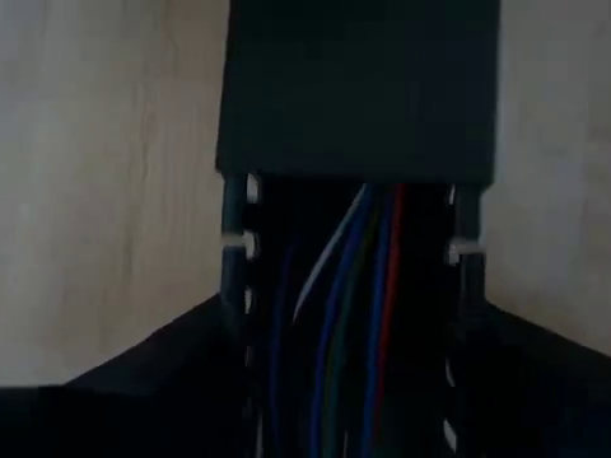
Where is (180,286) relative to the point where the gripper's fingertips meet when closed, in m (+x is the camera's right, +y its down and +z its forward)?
(-0.048, -0.003, 0.015)

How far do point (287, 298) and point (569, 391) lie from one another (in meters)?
0.06

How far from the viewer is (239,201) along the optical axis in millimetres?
90

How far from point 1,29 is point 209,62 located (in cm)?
7.5

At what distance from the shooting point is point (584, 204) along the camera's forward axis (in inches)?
4.54

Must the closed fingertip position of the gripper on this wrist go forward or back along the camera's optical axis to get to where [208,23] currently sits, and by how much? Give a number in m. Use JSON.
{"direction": "forward", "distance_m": 0.021}

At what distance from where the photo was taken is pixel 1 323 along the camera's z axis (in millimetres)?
130

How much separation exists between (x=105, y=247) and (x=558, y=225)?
135 mm

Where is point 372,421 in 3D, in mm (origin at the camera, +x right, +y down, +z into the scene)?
(16, 47, 101)

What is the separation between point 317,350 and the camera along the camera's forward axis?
3.97 inches

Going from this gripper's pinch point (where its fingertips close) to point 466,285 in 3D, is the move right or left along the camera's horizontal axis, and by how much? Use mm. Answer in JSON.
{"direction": "right", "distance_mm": 24}

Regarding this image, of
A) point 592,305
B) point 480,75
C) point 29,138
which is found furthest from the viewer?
point 29,138

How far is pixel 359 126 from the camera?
0.09 meters

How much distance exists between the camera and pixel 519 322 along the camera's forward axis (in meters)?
0.08

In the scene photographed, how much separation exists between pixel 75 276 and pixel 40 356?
2.7cm

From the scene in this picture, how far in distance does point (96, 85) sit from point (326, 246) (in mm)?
95

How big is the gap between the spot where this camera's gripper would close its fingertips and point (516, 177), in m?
0.06

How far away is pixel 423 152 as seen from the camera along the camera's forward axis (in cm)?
8.4

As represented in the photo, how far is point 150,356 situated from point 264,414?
0.04 metres

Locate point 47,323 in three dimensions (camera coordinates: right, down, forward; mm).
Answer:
(-81, 30, 129)

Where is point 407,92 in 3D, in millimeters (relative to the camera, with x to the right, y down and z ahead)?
(21, -28, 85)

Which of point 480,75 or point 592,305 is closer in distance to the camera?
point 480,75

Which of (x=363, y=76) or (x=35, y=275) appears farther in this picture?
(x=35, y=275)

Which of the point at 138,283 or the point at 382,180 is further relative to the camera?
the point at 138,283

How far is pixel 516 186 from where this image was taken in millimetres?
118

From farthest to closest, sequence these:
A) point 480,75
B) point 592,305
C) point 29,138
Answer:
point 29,138 > point 592,305 > point 480,75

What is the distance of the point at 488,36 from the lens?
8.3cm
